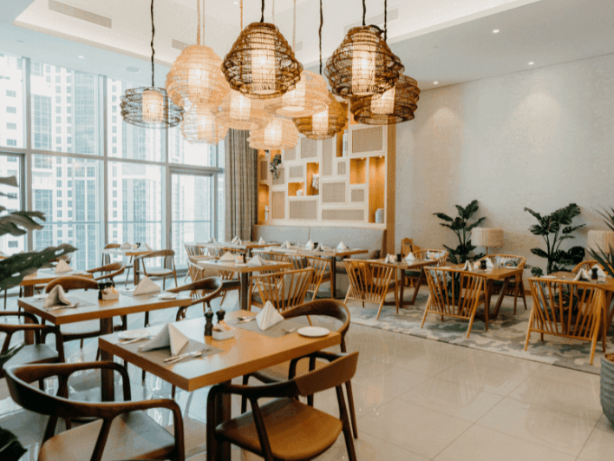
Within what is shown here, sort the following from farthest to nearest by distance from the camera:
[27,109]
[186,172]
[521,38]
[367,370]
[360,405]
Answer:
[186,172] > [27,109] > [521,38] > [367,370] > [360,405]

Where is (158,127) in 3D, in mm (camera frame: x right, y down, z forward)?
(-1614, -1120, 4543)

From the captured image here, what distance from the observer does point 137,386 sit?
3.35m

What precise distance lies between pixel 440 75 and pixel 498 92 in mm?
1090

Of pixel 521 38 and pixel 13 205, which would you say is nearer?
pixel 521 38

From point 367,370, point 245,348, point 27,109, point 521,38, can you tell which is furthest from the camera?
point 27,109

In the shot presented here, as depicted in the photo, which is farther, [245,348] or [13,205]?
[13,205]

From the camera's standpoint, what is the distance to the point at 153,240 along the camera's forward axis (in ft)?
30.0

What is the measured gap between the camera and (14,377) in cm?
150

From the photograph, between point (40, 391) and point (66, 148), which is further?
point (66, 148)

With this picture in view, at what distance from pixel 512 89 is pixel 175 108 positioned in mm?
6071

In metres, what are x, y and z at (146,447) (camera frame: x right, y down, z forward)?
(-0.62, 0.84, 1.62)

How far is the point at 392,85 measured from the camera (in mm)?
2759

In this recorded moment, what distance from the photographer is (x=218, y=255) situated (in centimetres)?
662

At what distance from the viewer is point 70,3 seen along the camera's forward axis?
20.0ft

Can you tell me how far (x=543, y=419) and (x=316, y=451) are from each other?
207 cm

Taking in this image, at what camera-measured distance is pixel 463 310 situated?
15.7 feet

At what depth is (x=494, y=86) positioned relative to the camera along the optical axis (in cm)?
760

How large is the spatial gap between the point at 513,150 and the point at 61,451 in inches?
306

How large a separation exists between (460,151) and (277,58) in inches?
249

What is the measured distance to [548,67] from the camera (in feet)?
23.1

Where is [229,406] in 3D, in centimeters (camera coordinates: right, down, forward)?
(-40, 90, 215)

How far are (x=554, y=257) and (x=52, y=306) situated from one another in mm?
6947
